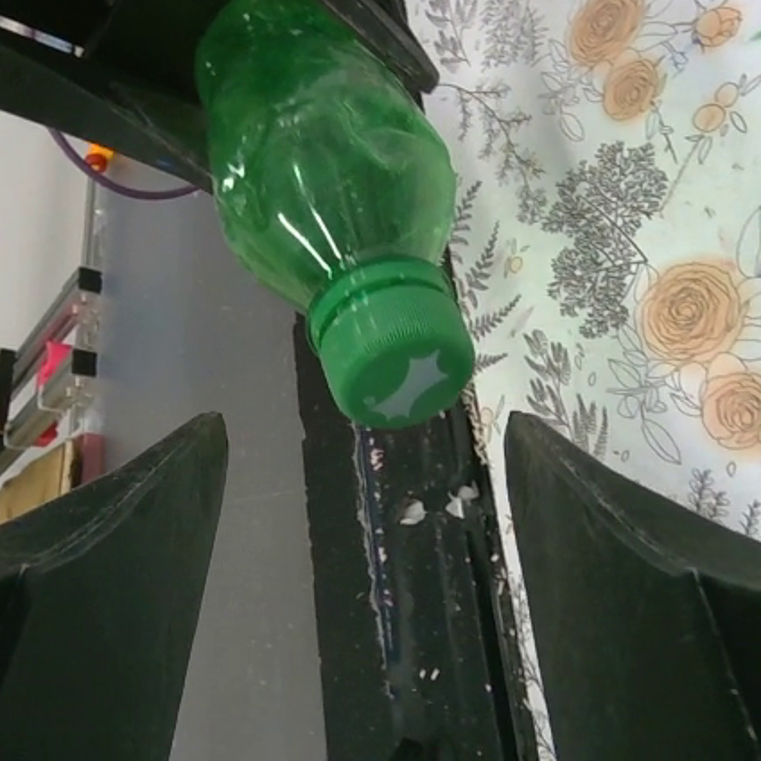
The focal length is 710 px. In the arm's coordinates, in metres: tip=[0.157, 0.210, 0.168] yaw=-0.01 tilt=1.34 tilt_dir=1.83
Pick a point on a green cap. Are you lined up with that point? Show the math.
Green cap: at (390, 334)
Spot straight below the gripper: (705, 494)
Error right in the picture ≈ 0.021 m (measured in the arm's xy plane; from this camera angle, the point appears left of the landing spot)
Error up in the picture ≈ 0.012 m
Picture right, in the arm's axes = (cos(yaw), sin(yaw)) = (cos(-0.01), sin(-0.01)) = (1.000, -0.010)
Picture up, in the arm's axes = (-sin(yaw), cos(yaw)) = (0.010, 1.000)
Move = error right · picture right + error up · picture up = 0.021 · (1.000, -0.010) + 0.012 · (0.010, 1.000) = (0.021, 0.012) m
New position = tip + move = (0.157, 0.210) + (0.021, 0.012) = (0.178, 0.222) m
Length of the move = √(0.021² + 0.012²) = 0.024 m
Lined up (within 0.02 m)? 0.024 ≥ 0.02, so no
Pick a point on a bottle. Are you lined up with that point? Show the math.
Bottle: at (332, 176)
Spot straight below the gripper: (705, 494)
Error right in the picture ≈ 0.006 m (measured in the arm's xy plane; from this camera angle, the point appears left of the landing spot)
Error up in the picture ≈ 0.052 m
Picture right, in the arm's axes = (cos(yaw), sin(yaw)) = (cos(-0.01), sin(-0.01)) = (1.000, -0.010)
Picture up, in the arm's axes = (-sin(yaw), cos(yaw)) = (0.010, 1.000)
Move = error right · picture right + error up · picture up = 0.006 · (1.000, -0.010) + 0.052 · (0.010, 1.000) = (0.007, 0.052) m
New position = tip + move = (0.157, 0.210) + (0.007, 0.052) = (0.164, 0.262) m
Length of the move = √(0.007² + 0.052²) = 0.052 m
Lined up (within 0.02 m)? 0.052 ≥ 0.02, so no
